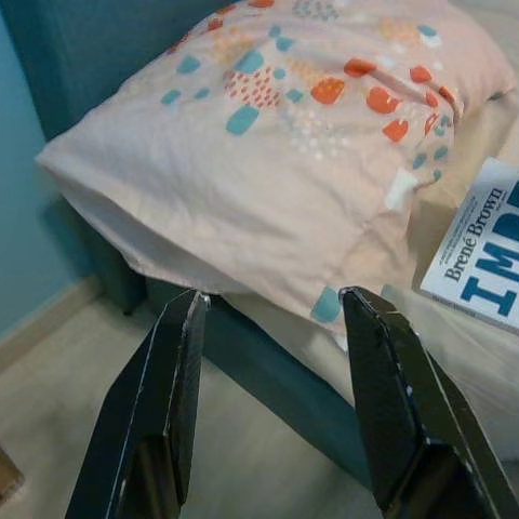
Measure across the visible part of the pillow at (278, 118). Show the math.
True size ≈ 37.9 cm
Edges: (201, 22), (409, 282)
Apparent size = √((409 - 201)² + (282 - 22)²) = 333 px
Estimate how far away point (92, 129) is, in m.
0.47
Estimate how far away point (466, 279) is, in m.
0.42
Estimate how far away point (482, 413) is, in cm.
42.8
